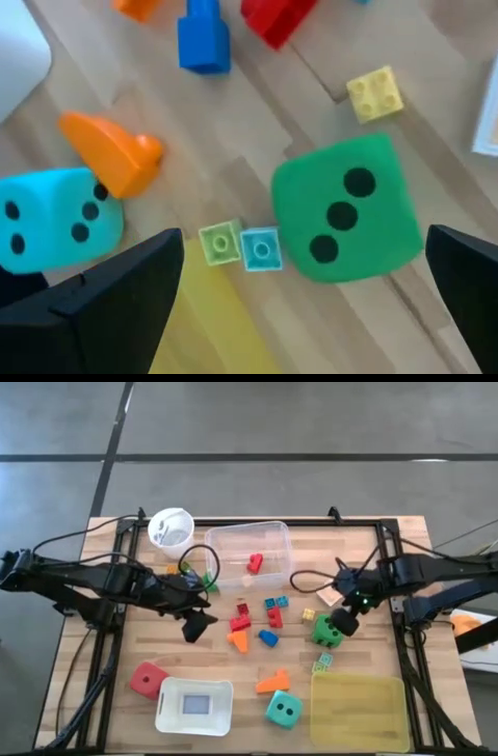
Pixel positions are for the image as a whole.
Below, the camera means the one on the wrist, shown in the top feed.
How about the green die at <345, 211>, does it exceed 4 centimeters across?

yes

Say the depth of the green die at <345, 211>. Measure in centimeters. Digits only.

19.3

